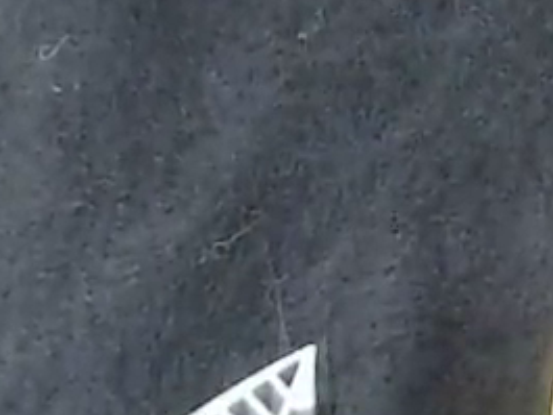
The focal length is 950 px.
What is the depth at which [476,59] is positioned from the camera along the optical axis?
148 millimetres

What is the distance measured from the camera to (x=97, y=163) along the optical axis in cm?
15.1

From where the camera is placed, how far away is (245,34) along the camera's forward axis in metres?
0.153

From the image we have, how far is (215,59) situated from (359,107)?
0.079 feet

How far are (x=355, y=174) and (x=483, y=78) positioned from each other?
25 mm

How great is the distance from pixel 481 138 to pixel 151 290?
0.056m

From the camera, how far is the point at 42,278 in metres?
0.148

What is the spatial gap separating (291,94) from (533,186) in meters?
0.041

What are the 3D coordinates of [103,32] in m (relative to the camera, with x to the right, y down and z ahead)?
(-0.027, -0.028, 0.154)

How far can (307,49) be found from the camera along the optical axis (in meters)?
0.151

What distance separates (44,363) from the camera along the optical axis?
14.6 centimetres

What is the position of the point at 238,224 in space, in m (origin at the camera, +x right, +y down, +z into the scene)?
(-0.006, 0.003, 0.147)

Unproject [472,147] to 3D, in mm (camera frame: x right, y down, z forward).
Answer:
(31, -9, 146)

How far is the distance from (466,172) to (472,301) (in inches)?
0.80

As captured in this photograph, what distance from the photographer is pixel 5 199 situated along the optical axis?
0.496 feet

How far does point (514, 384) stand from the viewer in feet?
0.456

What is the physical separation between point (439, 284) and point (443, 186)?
15mm

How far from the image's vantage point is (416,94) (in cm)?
14.8
